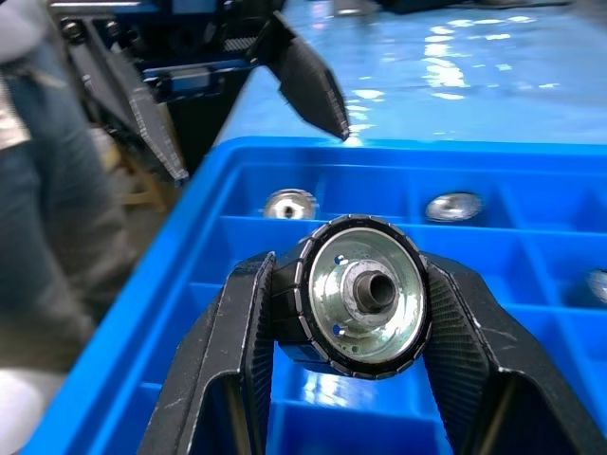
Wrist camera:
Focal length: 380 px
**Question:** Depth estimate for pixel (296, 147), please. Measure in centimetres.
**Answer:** 21

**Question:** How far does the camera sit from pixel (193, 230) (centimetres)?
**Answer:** 18

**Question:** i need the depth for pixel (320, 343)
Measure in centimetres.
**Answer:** 8

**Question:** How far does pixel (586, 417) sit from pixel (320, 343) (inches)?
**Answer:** 2

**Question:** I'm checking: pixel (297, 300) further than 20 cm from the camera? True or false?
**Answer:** False.

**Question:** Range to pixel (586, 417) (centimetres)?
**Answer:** 5

